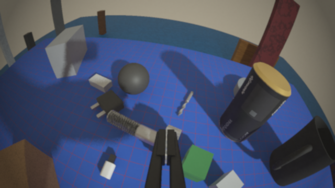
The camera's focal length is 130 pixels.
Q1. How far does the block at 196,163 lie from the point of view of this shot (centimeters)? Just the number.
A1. 13.3

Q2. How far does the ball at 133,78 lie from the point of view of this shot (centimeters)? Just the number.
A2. 19.6

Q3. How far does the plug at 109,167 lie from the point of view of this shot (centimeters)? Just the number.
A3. 13.0

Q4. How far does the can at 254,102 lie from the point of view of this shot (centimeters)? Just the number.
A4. 13.2

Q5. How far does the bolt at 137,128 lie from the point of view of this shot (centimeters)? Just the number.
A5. 15.2

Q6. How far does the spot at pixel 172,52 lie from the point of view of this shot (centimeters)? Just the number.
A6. 37.6

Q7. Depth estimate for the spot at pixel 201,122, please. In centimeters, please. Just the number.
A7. 21.1

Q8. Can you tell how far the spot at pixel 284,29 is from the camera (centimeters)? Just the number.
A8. 90.3

